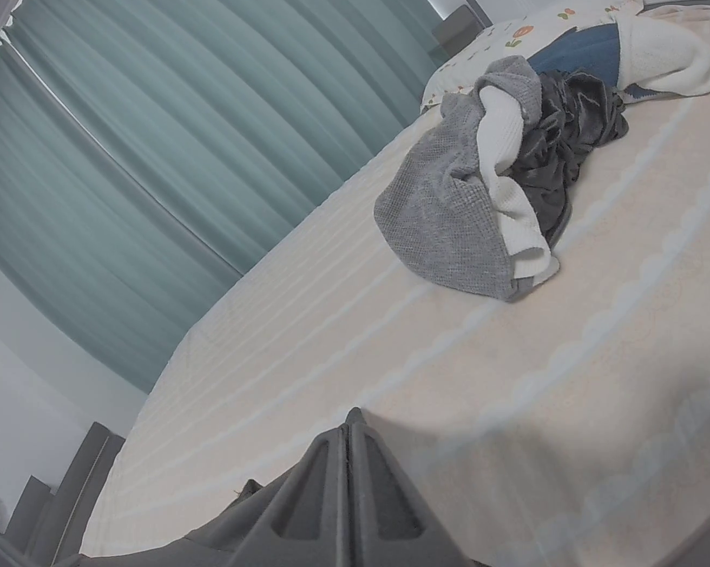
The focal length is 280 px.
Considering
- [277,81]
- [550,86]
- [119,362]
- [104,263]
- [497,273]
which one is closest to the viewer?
[497,273]

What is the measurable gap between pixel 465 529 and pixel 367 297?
0.867ft

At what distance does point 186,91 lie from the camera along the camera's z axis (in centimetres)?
107.2

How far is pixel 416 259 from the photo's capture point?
275mm

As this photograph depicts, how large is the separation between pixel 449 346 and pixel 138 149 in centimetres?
172.9

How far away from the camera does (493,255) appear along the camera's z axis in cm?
19.1

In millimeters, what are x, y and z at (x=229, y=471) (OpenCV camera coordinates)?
(-153, 233, 287)

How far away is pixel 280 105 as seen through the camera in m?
1.186

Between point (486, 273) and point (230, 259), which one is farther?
point (230, 259)

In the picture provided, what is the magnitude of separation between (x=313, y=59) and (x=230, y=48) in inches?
15.92

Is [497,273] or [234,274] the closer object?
[497,273]

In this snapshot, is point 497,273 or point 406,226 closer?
point 497,273

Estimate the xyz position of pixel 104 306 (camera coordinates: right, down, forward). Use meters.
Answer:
(-1.802, 0.162, 1.573)

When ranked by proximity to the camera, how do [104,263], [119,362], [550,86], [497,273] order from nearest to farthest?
[497,273] < [550,86] < [104,263] < [119,362]

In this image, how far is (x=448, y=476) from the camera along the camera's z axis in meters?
0.145

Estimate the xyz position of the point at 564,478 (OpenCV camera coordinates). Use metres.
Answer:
(0.106, 0.097, 0.104)

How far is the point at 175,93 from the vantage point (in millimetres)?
1064

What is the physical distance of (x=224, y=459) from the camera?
311 millimetres

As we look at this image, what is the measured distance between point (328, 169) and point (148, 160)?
38.60 inches

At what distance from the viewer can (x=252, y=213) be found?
142.3cm

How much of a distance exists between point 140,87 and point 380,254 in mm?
1588

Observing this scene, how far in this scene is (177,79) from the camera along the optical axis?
3.387 ft

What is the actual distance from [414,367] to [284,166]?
1.350m
